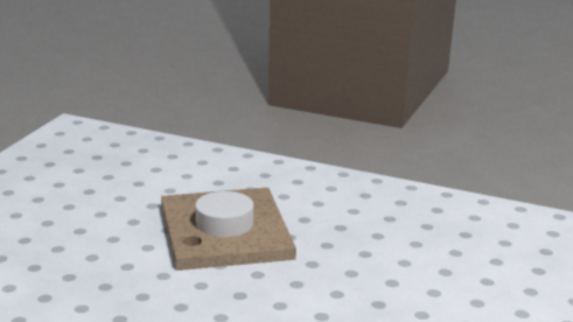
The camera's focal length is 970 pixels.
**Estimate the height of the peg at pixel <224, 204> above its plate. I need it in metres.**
0.019 meters

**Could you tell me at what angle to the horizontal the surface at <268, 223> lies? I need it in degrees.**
0°

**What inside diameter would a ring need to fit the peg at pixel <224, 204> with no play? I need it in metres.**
0.051 meters

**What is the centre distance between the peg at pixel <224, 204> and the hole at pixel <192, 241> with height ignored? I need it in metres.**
0.042 meters

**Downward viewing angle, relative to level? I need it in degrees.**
25°

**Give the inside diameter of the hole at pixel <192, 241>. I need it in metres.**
0.017 meters

